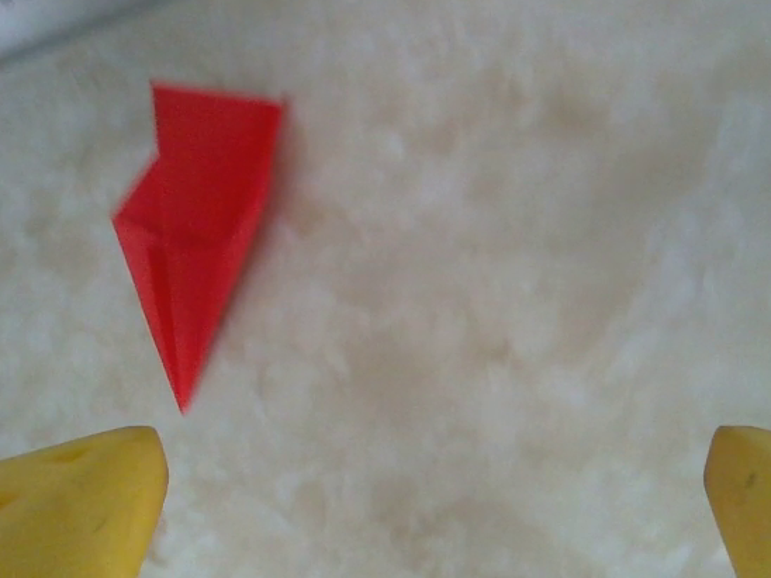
So is the red paper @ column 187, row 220 left of the fingers, or right of them?
[1] right [2] left
2
If the hand keeps moving straight where it points, how far until the fingertips are level with the red paper?
[1] 78.7 cm [2] 42.0 cm [3] 11.9 cm [4] 22.4 cm
4
